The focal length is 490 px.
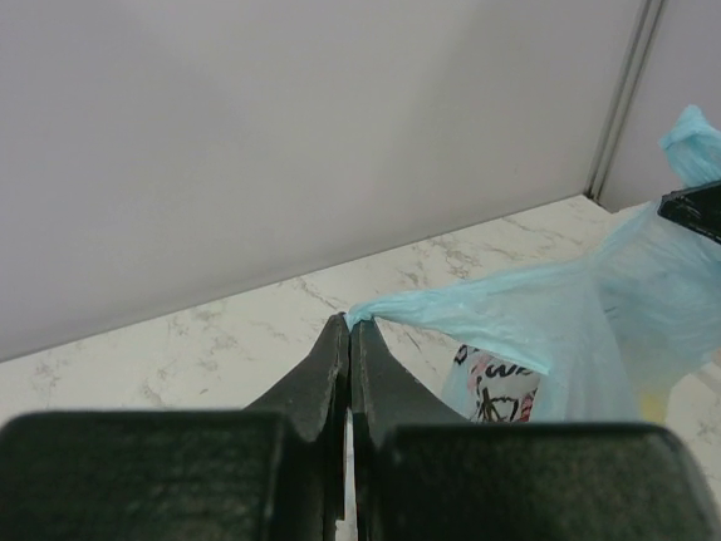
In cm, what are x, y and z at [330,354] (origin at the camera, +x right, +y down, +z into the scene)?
(-0.7, 1.9, 10.9)

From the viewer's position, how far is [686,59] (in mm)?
813

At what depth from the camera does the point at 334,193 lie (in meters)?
0.791

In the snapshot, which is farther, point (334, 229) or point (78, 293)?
point (334, 229)

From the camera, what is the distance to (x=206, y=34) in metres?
0.580

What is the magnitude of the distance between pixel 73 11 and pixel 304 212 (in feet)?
1.295

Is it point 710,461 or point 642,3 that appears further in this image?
point 642,3

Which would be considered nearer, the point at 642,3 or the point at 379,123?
the point at 379,123

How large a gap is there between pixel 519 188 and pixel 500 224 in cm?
8.7

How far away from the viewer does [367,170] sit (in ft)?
2.595

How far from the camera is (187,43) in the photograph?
0.577 m

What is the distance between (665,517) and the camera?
0.030m

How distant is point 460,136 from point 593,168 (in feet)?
1.224

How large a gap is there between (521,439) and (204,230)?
0.740 m

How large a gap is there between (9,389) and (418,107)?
71.1 cm

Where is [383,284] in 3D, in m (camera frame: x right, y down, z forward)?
(0.038, 0.023, 0.814)

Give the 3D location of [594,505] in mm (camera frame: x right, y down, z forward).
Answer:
(14, 15, 30)

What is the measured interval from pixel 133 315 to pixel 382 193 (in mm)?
444

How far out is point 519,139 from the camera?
0.891 meters

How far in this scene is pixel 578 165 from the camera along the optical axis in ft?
3.282

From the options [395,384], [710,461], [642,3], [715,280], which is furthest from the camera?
[642,3]

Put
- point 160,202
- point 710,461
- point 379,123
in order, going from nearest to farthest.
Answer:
1. point 710,461
2. point 160,202
3. point 379,123

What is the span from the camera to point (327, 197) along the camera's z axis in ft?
2.586
